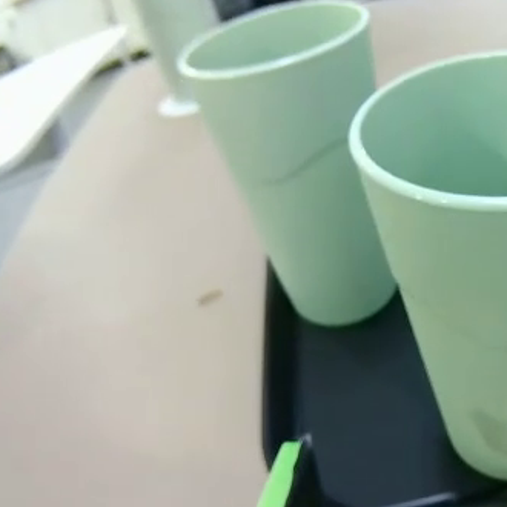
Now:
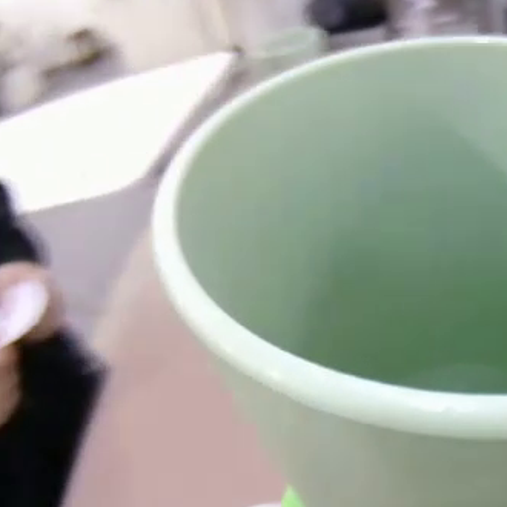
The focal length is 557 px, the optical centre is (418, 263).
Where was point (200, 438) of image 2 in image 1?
[59, 398]
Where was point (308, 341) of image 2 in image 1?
out of view
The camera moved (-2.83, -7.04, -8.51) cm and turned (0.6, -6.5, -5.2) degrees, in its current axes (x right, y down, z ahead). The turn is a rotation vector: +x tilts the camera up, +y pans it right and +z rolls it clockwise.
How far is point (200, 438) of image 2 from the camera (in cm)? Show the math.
Same point in image 1: (59, 398)
Lens distortion: too large to triangulate
Estimated depth: about 41.1 cm
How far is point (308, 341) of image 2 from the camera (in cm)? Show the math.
Same point in image 1: out of view, so can't triangulate
Estimated depth: about 11.4 cm
